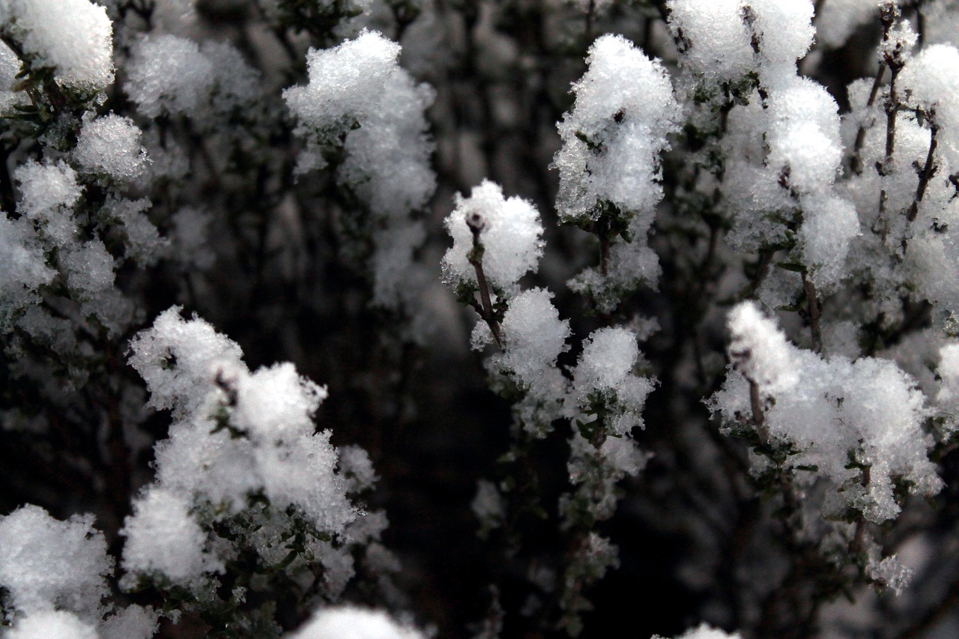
Which is the more distant of the snow-capped sprig near (372, 156) and the snow clump near (495, 238)?
The snow-capped sprig.
What's the distance from my viewpoint to the dark brown branch near (482, 277)?
Approximately 0.196 m.
I'd like to know the distance between the dark brown branch near (482, 277) and the snow-capped sprig near (372, 156).
Approximately 0.064 m.
Ranking the point at (494, 130) and the point at (813, 382) by distance from the camera, which comes out farther?
The point at (494, 130).
Judging from the image, how far is the snow clump near (495, 238) from the point at (670, 401)?
Approximately 0.125 m.
what depth is the point at (670, 401) at
Approximately 0.310 m.
What is the Euclidean distance between the point at (494, 130) and the point at (896, 263)?
Approximately 0.135 m.
camera to the point at (896, 263) distance pls
Approximately 0.227 m.
